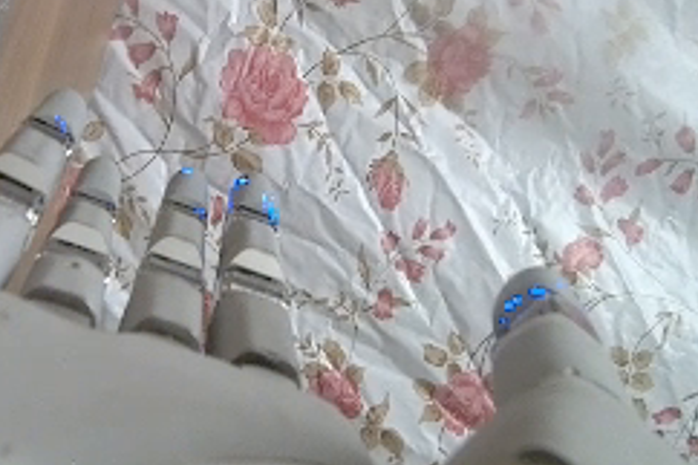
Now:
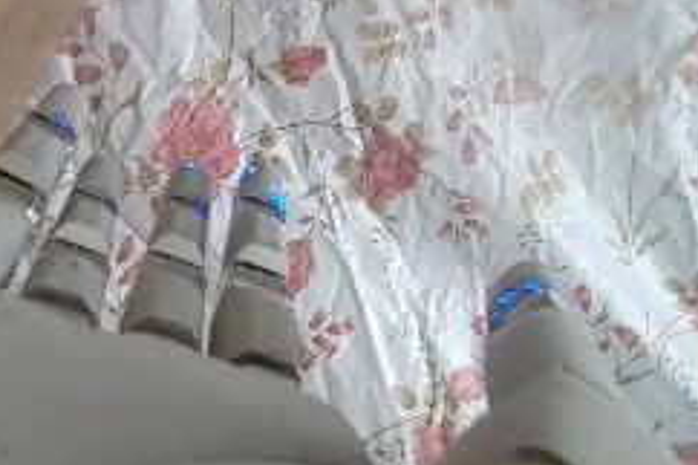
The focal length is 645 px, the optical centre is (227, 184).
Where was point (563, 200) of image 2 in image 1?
[647, 46]
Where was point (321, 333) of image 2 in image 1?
[425, 242]
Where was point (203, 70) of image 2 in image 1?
[252, 16]
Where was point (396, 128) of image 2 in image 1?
[458, 20]
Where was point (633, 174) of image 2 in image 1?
out of view
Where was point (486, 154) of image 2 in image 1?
[556, 20]
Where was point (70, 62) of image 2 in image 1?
[123, 44]
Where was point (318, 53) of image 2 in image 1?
out of view
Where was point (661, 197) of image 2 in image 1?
out of view
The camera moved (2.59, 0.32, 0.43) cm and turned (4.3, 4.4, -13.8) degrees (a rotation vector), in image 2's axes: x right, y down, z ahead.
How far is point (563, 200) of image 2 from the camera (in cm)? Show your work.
Match in image 1: (647, 46)
Lens distortion: small, but non-square pixels can throw off triangulation
Depth ≈ 60.0 cm
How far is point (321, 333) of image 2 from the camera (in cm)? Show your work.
Match in image 1: (425, 242)
Lens distortion: small, but non-square pixels can throw off triangulation
Depth ≈ 55.9 cm
